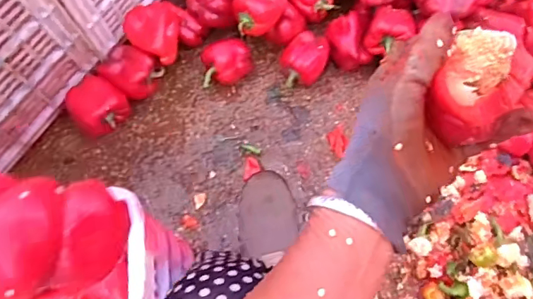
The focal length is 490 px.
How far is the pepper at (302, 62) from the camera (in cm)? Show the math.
Edges: (307, 30), (307, 86)
Real size ≈ 10.2 cm
Apparent size = 86 - 30 = 56 px
Depth = focal length · real size / apparent size = 490 · 10.2 / 56 = 89.2 cm
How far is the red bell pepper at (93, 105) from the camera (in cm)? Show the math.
Edges: (77, 84), (116, 127)
Real size ≈ 10.0 cm
Apparent size = √((116 - 77)² + (127 - 84)²) = 58 px
Depth = focal length · real size / apparent size = 490 · 10.0 / 58 = 84.5 cm
